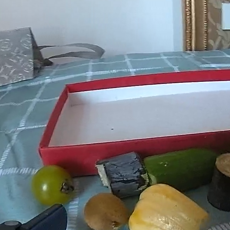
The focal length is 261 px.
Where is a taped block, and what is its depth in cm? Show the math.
Location: (125, 178)
Opposite edges: (115, 156), (133, 196)
Apparent size = √((133 − 115)² + (196 − 156)²) = 44 px
True size ≈ 3.4 cm
Distance from the camera = focal length × true size / apparent size = 261 × 3.4 / 44 = 20.2 cm
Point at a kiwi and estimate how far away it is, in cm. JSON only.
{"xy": [106, 212], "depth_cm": 16.9}
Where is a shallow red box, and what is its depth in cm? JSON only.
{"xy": [182, 140], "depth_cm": 22.4}
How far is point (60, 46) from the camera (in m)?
0.616
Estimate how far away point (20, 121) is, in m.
0.345
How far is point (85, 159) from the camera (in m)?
0.222
